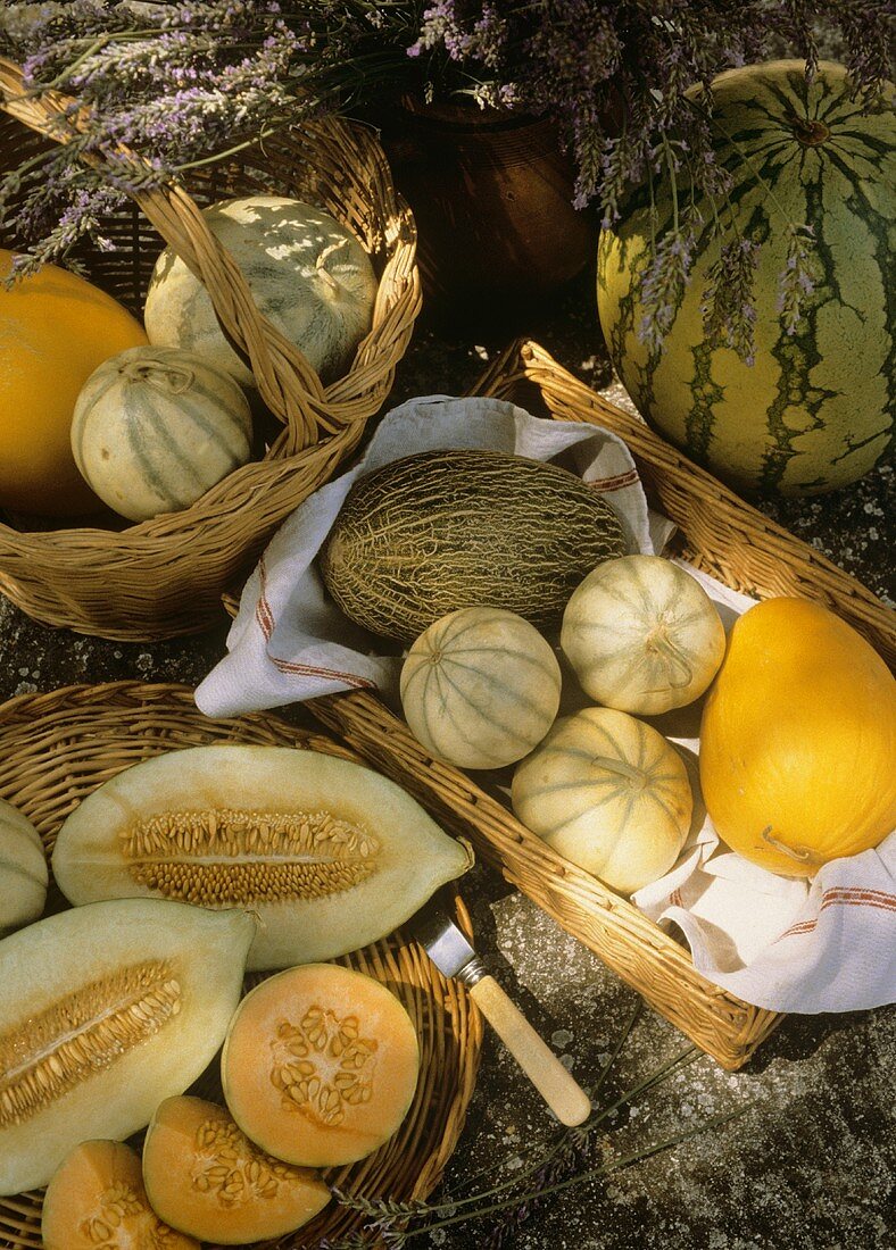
[request] I'd like to know the distance between the clay jar at (487, 208) and the pale green melon at (279, 285). Round it.
[reply] 18 centimeters
[request] Compute the norm of the vector from the knife at (498, 1011) to the green striped melon at (463, 540). Round it.
[reply] 33 centimeters
[request] In this picture, how far from the camera is the pale green melon at (279, 285)? Round it.
[reply] 105 centimeters
